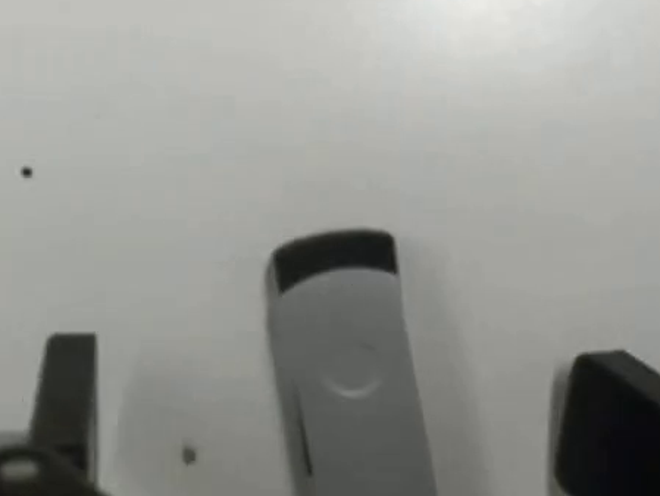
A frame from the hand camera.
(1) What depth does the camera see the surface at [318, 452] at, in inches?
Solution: 6.0
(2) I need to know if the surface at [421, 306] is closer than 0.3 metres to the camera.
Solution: yep
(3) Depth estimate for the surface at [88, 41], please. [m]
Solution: 0.154
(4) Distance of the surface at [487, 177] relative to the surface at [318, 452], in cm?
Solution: 4.5
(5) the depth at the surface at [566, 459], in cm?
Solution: 16.7
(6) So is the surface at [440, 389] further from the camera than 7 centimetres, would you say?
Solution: yep
